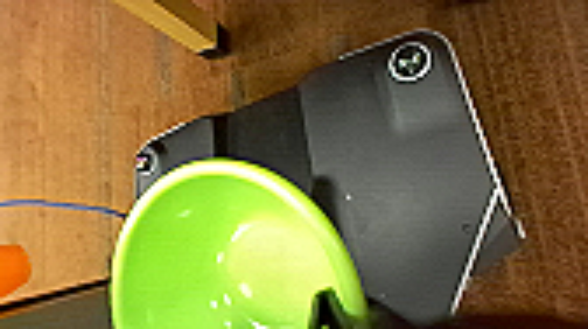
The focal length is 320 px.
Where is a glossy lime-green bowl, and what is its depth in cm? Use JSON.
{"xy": [232, 250], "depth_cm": 16.6}
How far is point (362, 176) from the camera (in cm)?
42.9
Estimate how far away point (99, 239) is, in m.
1.153
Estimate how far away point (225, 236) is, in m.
0.166
